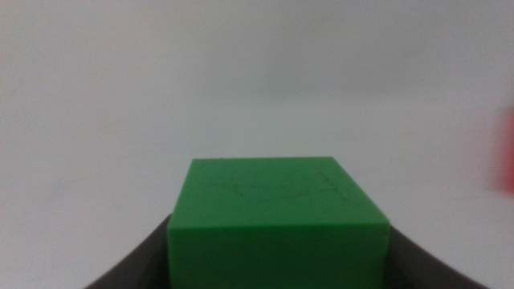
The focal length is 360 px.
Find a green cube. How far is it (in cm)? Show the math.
Position in the image: (277, 225)
Edge pixels: (169, 223), (388, 223)
Size in pixels = 388 - 169 = 219 px
Actual size ≈ 5.9 cm
Distance from the camera = focal length · actual size / size in pixels = 360 · 5.9 / 219 = 9.7 cm
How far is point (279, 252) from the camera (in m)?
0.090
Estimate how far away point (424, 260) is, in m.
0.084
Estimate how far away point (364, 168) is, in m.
0.212
